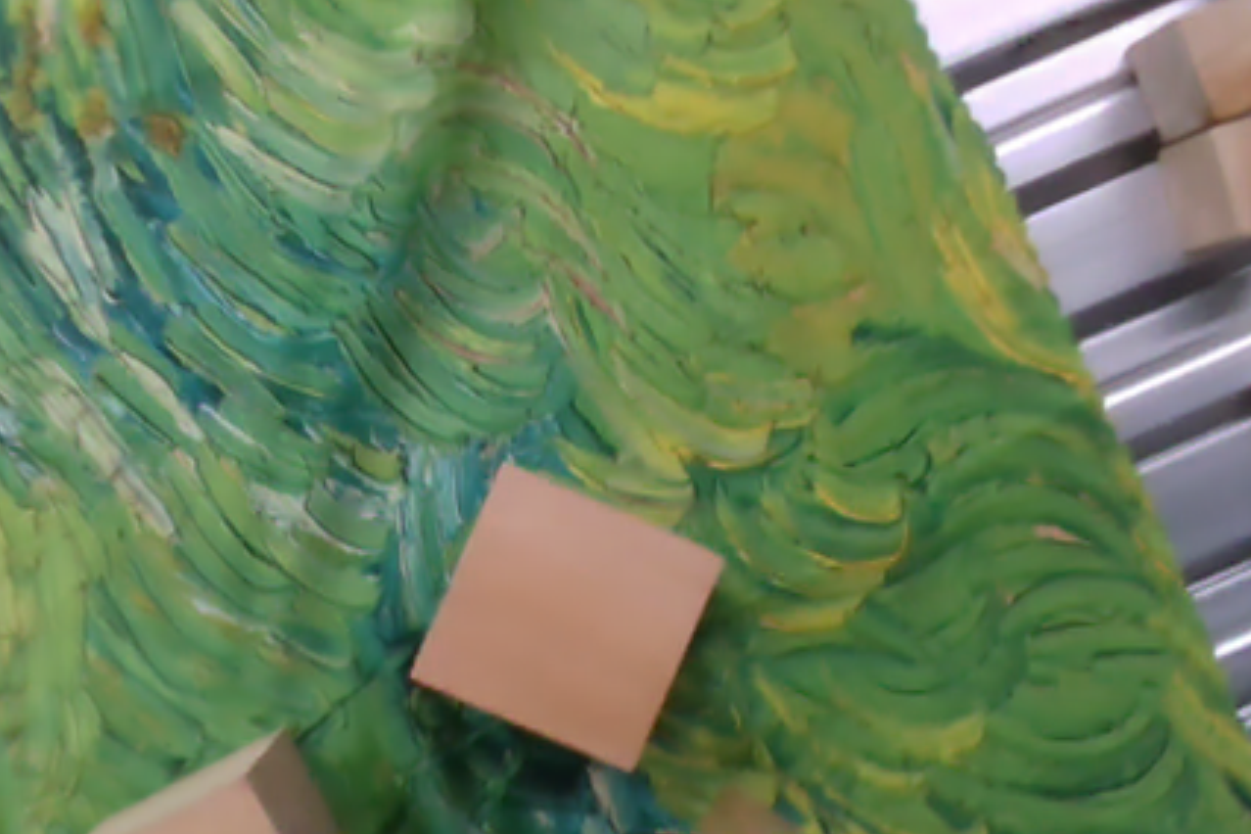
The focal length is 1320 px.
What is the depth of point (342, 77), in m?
0.38
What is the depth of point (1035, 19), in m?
0.38
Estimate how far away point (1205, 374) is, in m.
0.39
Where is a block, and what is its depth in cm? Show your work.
Pixel: (565, 624)
Endpoints: (457, 570), (678, 665)
Span in pixels = √((678 − 457)² + (665 − 570)²) = 241 px
Physical span ≈ 5.9 cm
Depth = focal length × physical span ÷ span in pixels = 1320 × 5.9 ÷ 241 = 32.3 cm
